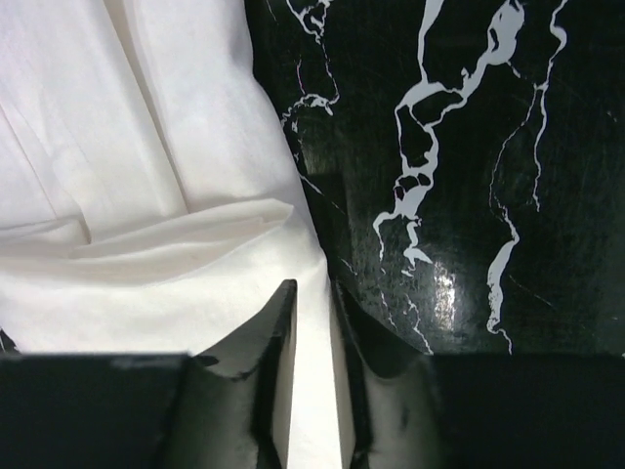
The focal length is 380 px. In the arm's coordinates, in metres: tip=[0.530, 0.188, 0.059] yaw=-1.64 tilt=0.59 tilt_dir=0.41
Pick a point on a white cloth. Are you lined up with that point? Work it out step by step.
White cloth: at (154, 217)
Spot straight below the gripper: (340, 246)
Offset right in the picture ≈ -0.095 m
Offset up in the picture ≈ 0.011 m
Picture right, in the arm's axes = (cos(yaw), sin(yaw)) = (cos(-1.64), sin(-1.64)) = (-0.069, -0.998)
Picture up, in the arm's axes = (-sin(yaw), cos(yaw)) = (0.998, -0.069)
Move = offset right · picture right + offset up · picture up = -0.095 · (-0.069, -0.998) + 0.011 · (0.998, -0.069) = (0.018, 0.094) m
Target = tip + move = (0.530, 0.188) + (0.018, 0.094) = (0.548, 0.282) m
Distance to move = √(0.018² + 0.094²) = 0.096 m
Lined up (within 0.02 m)? 0.096 ≥ 0.02, so no
